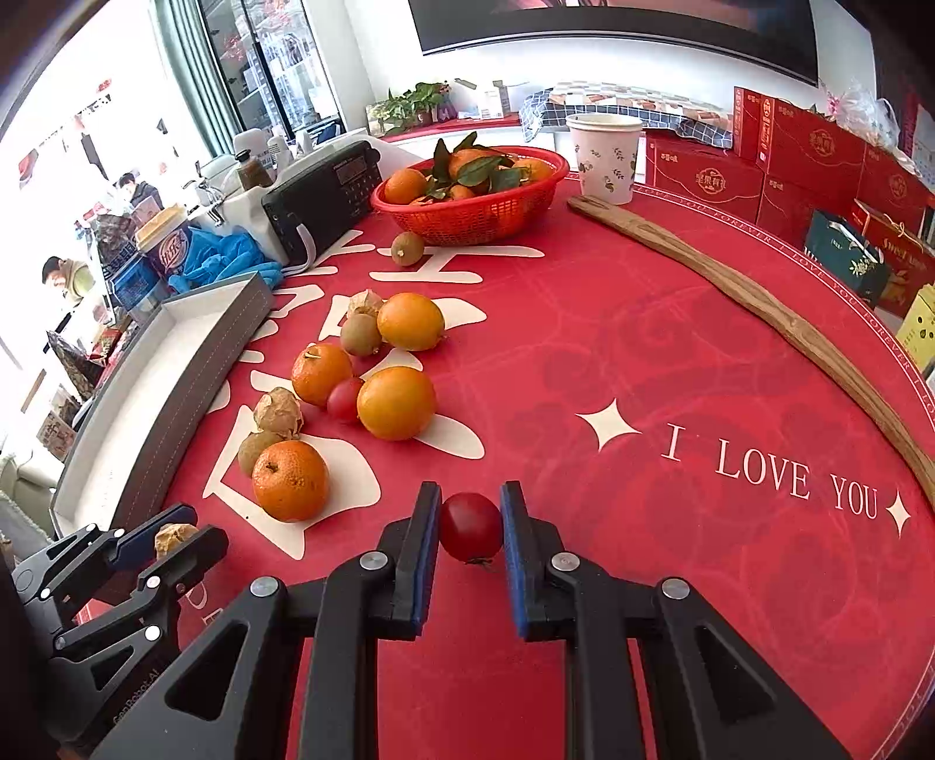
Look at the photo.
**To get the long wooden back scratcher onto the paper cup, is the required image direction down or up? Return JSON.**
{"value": "up"}

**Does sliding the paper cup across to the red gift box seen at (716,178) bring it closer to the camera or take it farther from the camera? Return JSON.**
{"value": "farther"}

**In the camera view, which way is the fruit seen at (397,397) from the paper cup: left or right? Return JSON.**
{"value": "left"}

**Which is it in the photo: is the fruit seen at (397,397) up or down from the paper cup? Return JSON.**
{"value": "down"}

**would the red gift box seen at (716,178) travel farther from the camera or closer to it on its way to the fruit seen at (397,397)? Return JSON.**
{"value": "closer"}

